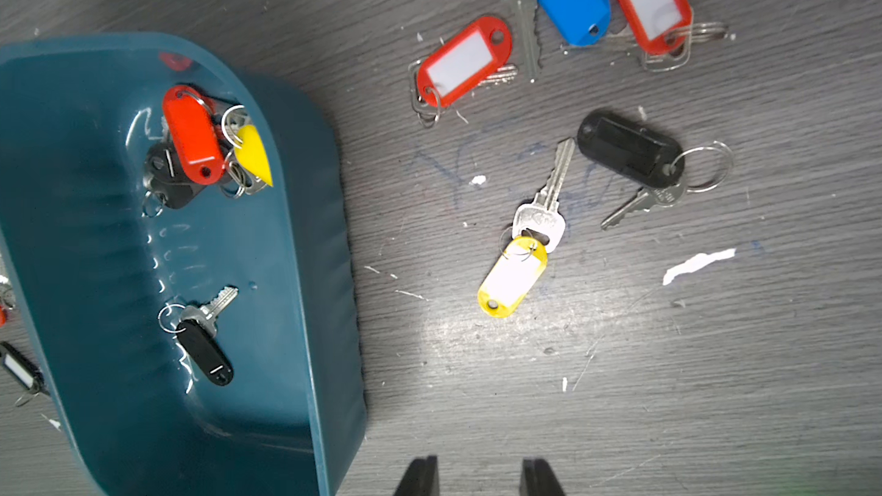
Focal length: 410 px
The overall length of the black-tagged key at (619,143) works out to 49 mm.
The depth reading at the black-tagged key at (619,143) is 186 mm.
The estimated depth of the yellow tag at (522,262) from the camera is 210 mm.
